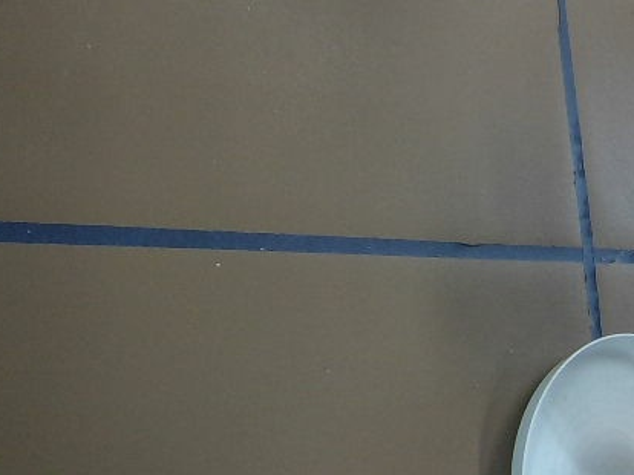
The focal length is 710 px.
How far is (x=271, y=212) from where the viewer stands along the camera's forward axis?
38.5 cm

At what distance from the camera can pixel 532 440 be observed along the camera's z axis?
0.430 metres

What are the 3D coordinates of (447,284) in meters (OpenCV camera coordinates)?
(0.078, 0.028, 0.429)

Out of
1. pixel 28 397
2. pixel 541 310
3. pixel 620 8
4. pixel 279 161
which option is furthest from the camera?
pixel 620 8

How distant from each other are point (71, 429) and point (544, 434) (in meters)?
0.276

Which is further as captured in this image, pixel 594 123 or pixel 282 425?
pixel 594 123

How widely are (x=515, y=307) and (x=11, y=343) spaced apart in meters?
0.292

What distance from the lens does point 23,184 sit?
33.1 cm

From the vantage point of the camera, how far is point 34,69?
34.2cm

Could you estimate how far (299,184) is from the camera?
1.296ft

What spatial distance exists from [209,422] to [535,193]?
10.21 inches

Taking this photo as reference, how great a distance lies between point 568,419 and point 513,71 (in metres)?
0.228

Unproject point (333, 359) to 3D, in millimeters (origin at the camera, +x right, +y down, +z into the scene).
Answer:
(9, 66, 387)

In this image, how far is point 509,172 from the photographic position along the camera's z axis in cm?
46.4

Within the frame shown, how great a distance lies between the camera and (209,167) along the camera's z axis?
14.69 inches

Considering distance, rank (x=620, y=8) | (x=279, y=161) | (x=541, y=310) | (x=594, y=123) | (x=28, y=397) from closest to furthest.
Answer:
(x=28, y=397)
(x=279, y=161)
(x=541, y=310)
(x=594, y=123)
(x=620, y=8)

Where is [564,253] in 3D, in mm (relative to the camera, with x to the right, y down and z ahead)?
(163, 11, 474)

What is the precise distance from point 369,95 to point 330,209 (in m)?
0.077

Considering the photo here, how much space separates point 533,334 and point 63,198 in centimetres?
29.2

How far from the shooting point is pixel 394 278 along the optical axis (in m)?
0.412

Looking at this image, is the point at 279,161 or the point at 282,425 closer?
the point at 282,425

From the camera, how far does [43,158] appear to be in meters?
0.337

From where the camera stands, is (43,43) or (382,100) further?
(382,100)
